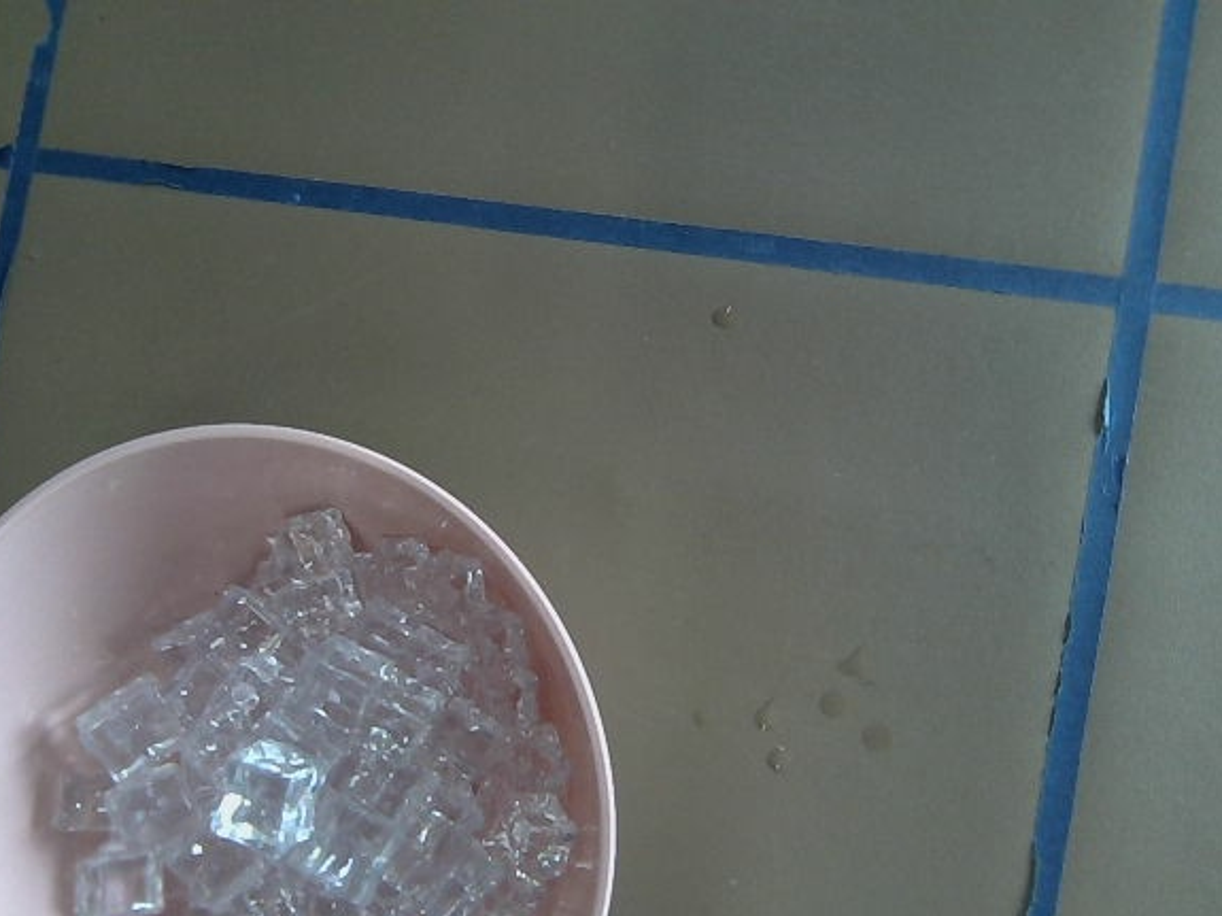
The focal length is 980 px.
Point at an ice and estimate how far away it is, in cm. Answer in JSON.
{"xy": [120, 893], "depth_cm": 31.2}
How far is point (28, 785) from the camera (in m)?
0.309
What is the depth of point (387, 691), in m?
0.299
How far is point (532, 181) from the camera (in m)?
0.349
